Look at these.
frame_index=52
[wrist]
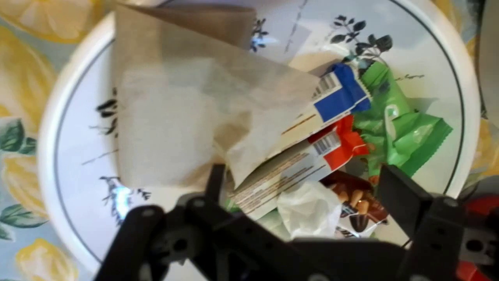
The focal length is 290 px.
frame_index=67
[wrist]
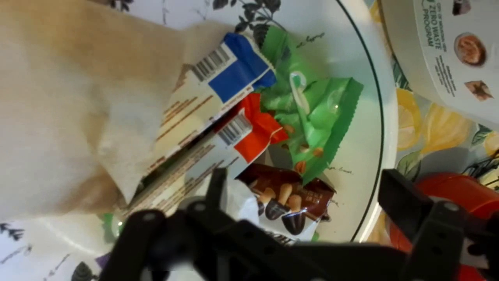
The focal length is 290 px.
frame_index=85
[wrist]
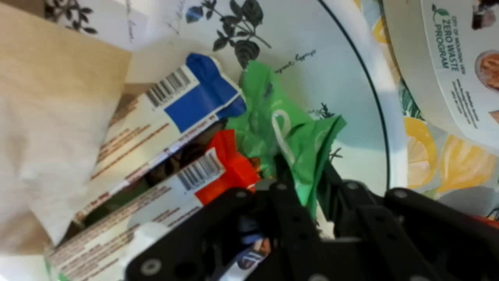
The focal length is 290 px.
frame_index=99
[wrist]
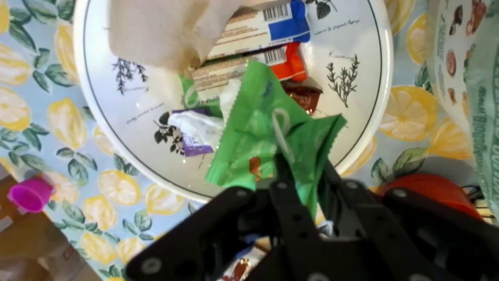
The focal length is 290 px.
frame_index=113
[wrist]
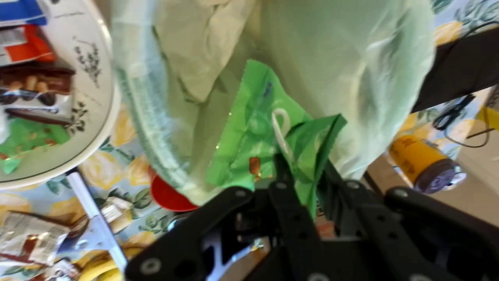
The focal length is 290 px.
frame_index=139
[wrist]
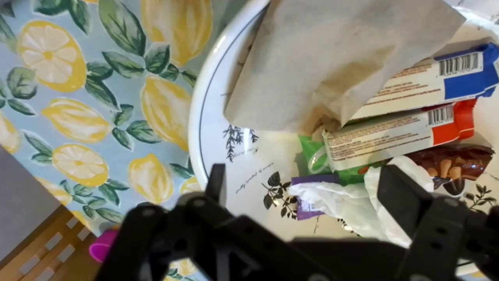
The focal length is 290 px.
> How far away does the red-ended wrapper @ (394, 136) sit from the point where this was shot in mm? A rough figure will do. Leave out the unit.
251
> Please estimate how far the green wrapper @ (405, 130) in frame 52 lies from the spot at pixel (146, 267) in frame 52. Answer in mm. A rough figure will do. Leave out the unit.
222
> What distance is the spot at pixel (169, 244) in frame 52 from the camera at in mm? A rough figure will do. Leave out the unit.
112
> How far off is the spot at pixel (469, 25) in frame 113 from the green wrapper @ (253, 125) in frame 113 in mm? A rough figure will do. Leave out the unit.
568
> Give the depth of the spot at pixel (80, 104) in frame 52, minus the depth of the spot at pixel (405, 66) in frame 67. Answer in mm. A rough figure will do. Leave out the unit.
-75
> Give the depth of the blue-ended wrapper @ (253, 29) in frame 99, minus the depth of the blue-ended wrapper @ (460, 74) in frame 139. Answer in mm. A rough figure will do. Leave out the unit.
82
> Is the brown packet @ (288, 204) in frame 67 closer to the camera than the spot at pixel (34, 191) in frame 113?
Yes.
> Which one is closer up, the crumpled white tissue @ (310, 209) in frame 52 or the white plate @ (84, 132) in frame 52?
white plate
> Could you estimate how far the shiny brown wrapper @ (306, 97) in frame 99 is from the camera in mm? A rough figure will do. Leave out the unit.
330
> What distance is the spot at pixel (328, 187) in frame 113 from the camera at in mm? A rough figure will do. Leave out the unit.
142
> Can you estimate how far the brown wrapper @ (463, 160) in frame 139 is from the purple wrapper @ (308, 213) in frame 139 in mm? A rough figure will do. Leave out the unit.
161
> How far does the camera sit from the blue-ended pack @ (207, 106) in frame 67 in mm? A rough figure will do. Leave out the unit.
192
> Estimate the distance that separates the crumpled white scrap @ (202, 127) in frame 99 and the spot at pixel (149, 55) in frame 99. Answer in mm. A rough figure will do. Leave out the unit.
100
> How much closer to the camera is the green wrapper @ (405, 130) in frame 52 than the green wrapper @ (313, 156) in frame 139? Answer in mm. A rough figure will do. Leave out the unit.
48
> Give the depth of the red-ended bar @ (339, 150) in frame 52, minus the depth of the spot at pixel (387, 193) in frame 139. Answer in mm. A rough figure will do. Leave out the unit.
100
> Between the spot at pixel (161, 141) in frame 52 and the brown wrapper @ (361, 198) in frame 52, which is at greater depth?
brown wrapper @ (361, 198) in frame 52
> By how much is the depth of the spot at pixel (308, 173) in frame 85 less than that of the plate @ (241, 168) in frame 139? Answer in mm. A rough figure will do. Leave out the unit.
155
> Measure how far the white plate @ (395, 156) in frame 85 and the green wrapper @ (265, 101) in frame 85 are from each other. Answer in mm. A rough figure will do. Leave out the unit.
83
